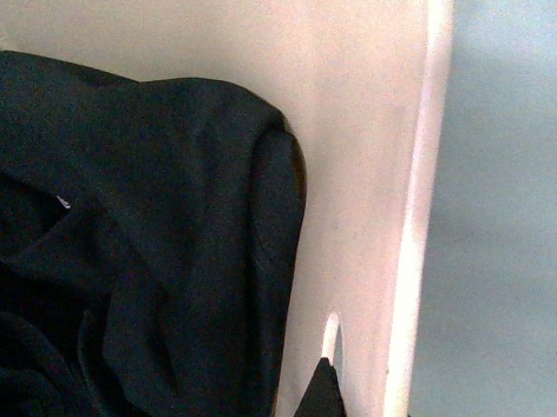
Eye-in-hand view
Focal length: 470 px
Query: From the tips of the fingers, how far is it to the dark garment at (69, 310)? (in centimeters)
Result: 19.0 cm
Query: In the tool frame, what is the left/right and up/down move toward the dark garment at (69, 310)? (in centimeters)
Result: 12.5 cm to the left, 7.3 cm down
